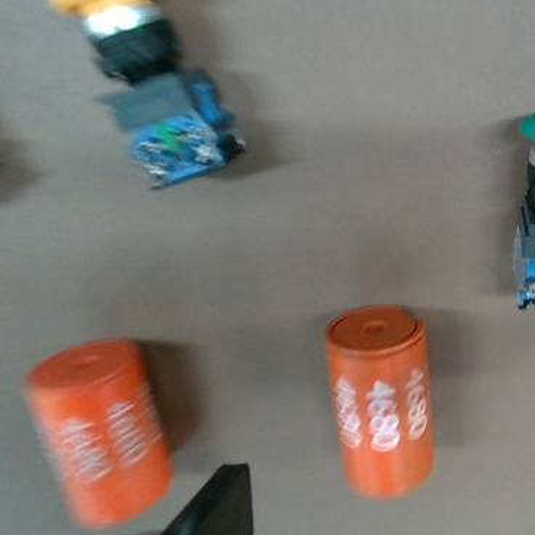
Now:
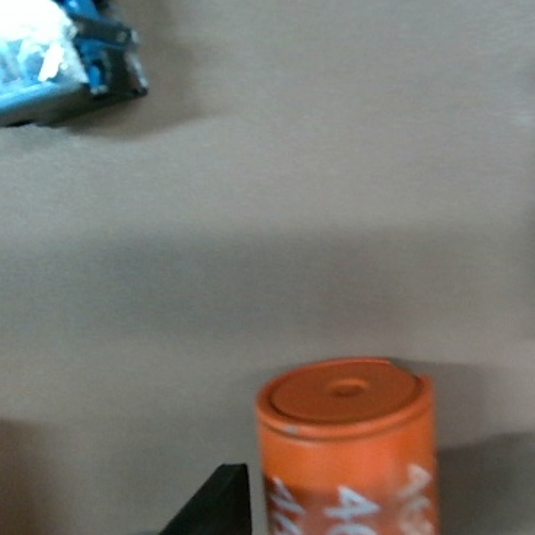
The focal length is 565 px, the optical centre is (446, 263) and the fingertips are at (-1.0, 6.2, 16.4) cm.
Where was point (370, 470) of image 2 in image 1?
[390, 373]
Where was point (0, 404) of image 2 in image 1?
[168, 335]
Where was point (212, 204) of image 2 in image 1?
[289, 217]
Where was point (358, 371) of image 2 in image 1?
[382, 315]
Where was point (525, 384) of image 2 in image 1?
[480, 321]
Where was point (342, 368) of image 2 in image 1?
[373, 313]
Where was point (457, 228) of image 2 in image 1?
[436, 230]
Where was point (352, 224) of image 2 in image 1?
[373, 228]
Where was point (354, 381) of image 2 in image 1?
[380, 322]
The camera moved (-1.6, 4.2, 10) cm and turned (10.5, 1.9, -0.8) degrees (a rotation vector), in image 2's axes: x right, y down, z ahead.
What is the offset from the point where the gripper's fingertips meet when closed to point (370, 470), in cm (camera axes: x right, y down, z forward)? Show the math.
In image 1: (390, 373)
Lens distortion: small, but the point shifts too little to triangulate reliably
Depth by eye ≈ 12.6 cm
Right of the camera = (x - centre x) × depth / focal length = (370 - 446) × 12.6 / 565 = -1.7 cm
Down from the camera = (y - centre y) × depth / focal length = (470 - 263) × 12.6 / 565 = 4.6 cm
From the fingertips = (right, down, depth) - fingertips = (-1.7, 4.6, 12.6) - (-1.0, 6.2, 16.4) = (-0.7, -1.6, -3.8) cm
Would the fingertips close on that exact spot? no
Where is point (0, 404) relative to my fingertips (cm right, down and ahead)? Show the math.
In image 1: (168, 335)
Lens distortion: small
With the camera's turn undone = (168, 335) rotated by (-10.5, -1.9, 0.8) degrees = (130, 442)
Disparity in x = 130 - 0 = 130 px
Pixels from centre = 130 - 446 = -316 px
Depth = (focal length × move right - pixels from centre × move ahead) / disparity = (565 × (-1.6) - (-316) × 10) / 130 = (-904 - (-3160)) / 130 = 2256 / 130 = 17.4 cm
Right of the camera ≈ -13.9 cm
Down from the camera ≈ 4.4 cm
From the fingertips = (right, down, depth) - fingertips = (-13.9, 4.4, 17.4) - (-1.0, 6.2, 16.4) = (-12.9, -1.8, 1.0) cm
Would the fingertips close on that exact spot? no
